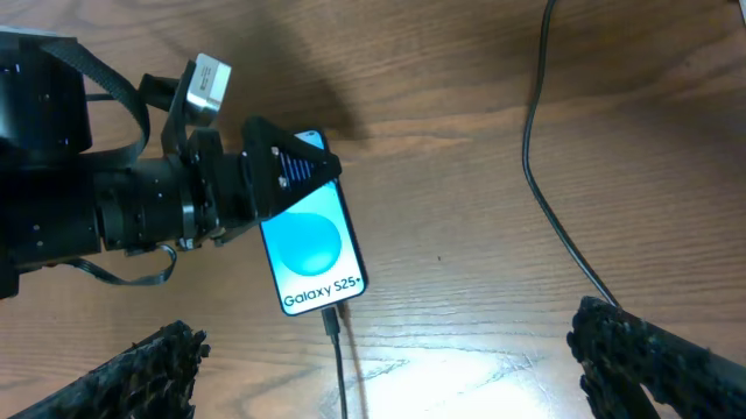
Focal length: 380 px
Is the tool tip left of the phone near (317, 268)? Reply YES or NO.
NO

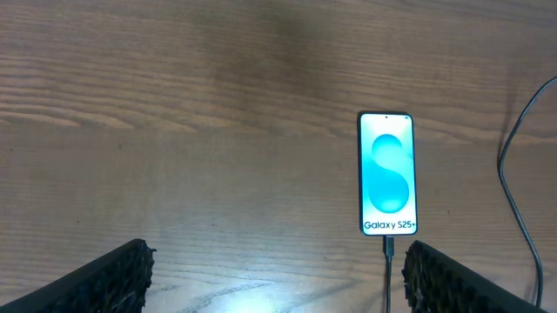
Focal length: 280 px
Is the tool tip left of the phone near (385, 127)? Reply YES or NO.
YES

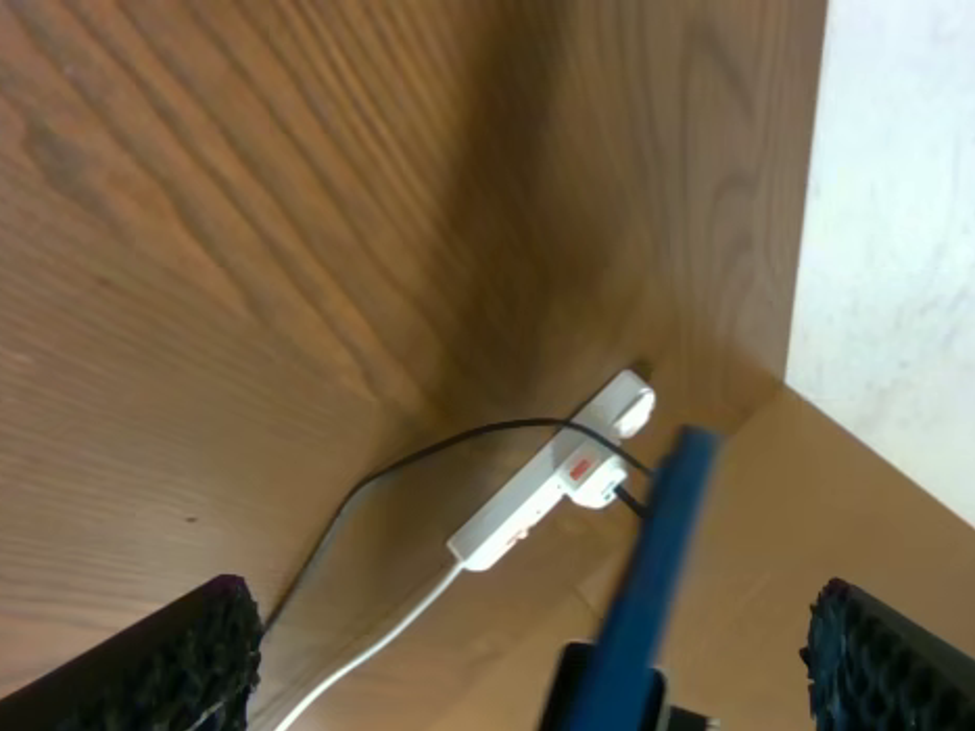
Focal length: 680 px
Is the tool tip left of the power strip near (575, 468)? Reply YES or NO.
YES

